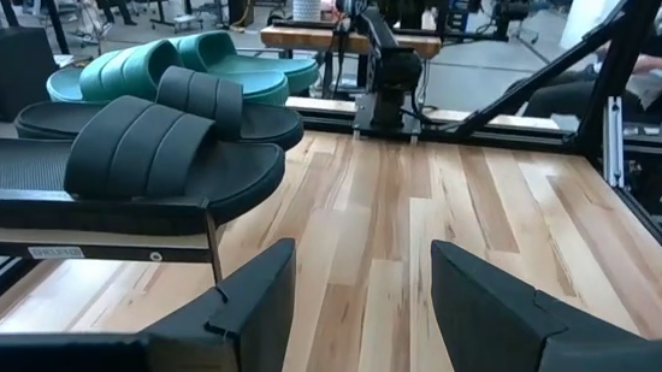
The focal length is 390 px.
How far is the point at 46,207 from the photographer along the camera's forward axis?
22.9 centimetres

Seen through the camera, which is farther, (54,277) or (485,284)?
(54,277)

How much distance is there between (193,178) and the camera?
263 millimetres

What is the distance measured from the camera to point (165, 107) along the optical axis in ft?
0.94

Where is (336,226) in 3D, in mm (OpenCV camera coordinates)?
(7, 54, 515)

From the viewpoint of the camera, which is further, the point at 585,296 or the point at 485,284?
the point at 585,296

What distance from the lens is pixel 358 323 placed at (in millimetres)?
381

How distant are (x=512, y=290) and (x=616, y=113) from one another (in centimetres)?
75.6

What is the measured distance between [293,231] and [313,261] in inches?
2.53

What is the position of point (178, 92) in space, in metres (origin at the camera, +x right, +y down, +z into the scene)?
(-0.123, -0.076, 0.317)

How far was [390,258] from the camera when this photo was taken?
0.47 m

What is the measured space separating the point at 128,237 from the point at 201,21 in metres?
5.22

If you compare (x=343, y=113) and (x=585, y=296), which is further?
(x=343, y=113)

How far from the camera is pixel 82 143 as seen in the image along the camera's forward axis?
23.2 centimetres

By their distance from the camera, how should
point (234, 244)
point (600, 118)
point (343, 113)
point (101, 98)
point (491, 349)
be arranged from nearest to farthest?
point (491, 349)
point (101, 98)
point (234, 244)
point (600, 118)
point (343, 113)

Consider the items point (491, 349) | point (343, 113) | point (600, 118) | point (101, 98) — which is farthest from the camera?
point (343, 113)

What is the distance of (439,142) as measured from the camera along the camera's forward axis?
75.8 centimetres

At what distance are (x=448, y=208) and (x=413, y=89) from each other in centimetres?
28.0

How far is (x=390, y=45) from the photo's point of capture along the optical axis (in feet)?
2.29

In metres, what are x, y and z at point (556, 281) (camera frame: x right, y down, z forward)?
(0.257, 0.108, 0.438)

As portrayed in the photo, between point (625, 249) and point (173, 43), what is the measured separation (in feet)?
2.03

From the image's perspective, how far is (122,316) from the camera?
381 millimetres

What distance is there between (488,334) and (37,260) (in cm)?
51.5
